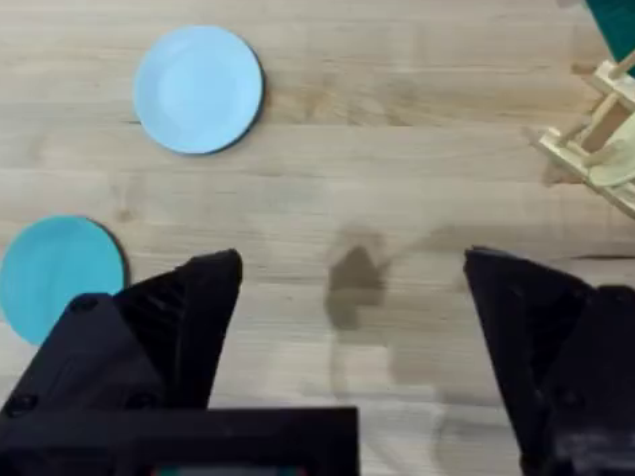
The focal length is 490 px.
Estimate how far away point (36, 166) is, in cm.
44.4
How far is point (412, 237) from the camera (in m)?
0.404
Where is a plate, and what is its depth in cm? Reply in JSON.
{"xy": [199, 78], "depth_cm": 43.1}
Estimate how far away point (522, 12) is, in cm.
41.0
